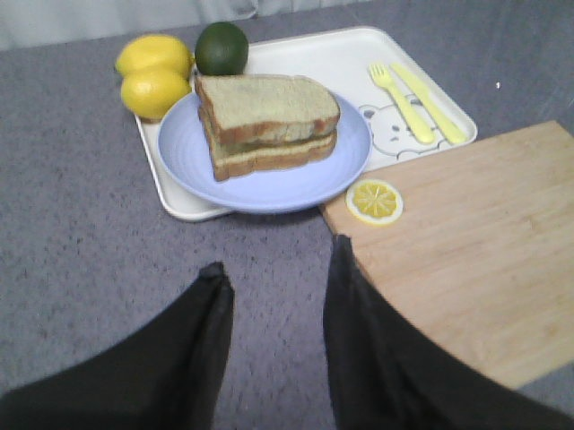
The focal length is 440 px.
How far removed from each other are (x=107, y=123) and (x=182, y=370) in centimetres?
49.3

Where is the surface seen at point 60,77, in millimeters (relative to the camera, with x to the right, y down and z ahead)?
(-287, -149, 560)

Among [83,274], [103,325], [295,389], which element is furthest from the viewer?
[83,274]

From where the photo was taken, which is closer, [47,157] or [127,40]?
[47,157]

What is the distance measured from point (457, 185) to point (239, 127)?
0.236 meters

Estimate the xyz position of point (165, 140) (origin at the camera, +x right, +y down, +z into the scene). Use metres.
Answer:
(-0.127, -0.057, 0.457)

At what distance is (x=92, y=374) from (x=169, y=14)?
0.660 m

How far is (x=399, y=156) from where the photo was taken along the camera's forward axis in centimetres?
50.5

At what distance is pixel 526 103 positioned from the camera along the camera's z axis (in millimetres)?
588

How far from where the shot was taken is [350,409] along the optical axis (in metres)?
0.094

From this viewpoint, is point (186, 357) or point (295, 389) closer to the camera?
point (186, 357)

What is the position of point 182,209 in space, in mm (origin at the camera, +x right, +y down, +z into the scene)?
(-104, 14, 436)

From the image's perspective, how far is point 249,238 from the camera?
1.392ft

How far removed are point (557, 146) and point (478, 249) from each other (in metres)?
0.196

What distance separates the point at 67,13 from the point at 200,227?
1.235ft

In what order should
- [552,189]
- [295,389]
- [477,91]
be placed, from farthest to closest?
1. [477,91]
2. [552,189]
3. [295,389]

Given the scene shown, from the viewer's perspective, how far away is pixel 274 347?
1.172 ft

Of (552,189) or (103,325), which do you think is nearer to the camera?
(103,325)

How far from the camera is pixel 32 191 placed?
17.47 inches

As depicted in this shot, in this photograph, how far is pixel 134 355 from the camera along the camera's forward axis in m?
0.073

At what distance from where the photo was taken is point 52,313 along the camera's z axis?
1.199ft

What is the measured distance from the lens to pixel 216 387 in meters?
0.103
